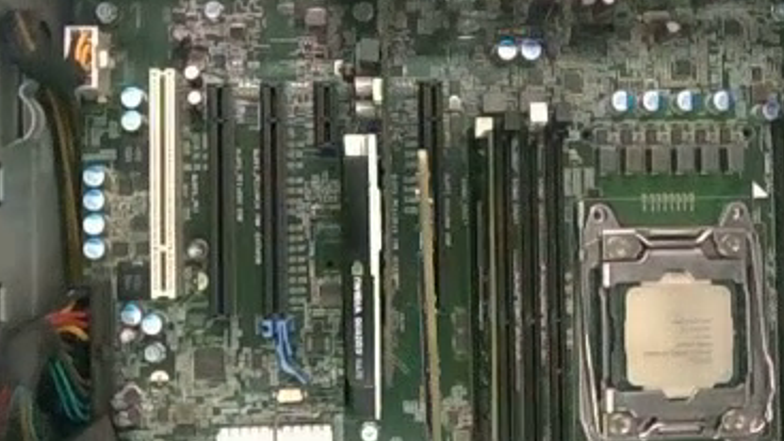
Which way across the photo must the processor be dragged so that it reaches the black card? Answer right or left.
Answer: Left.
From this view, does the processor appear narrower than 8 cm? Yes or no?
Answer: Yes.
